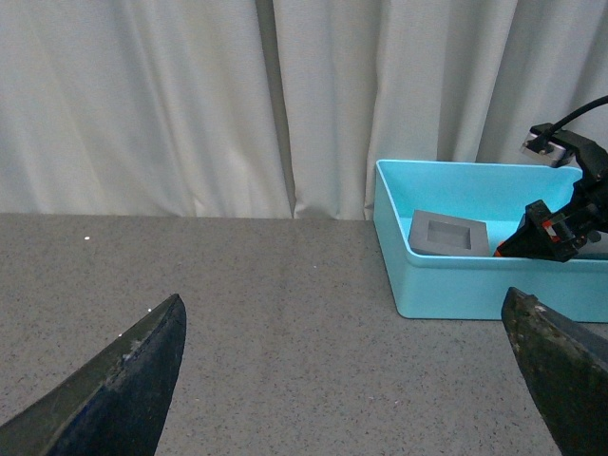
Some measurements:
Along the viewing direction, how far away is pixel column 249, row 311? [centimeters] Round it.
46

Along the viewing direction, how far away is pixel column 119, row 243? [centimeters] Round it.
57

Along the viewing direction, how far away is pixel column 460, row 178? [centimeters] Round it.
60

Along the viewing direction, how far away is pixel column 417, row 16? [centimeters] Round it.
46

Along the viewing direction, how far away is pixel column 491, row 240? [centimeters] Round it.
60

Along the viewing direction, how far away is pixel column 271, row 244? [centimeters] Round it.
58

